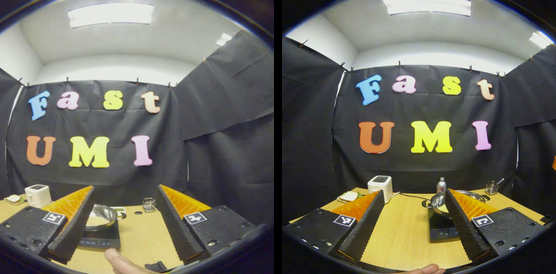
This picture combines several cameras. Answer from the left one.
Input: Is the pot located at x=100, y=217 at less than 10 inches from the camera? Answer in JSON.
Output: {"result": false}
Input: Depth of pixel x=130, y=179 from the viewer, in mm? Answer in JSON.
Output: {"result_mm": 990}
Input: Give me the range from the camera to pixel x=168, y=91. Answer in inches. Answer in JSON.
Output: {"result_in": 54.0}
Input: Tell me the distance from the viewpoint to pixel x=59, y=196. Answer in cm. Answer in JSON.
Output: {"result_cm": 79.4}
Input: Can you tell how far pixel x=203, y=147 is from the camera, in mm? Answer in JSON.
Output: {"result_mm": 902}
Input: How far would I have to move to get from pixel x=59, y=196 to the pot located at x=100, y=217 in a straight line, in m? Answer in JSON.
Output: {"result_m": 0.593}
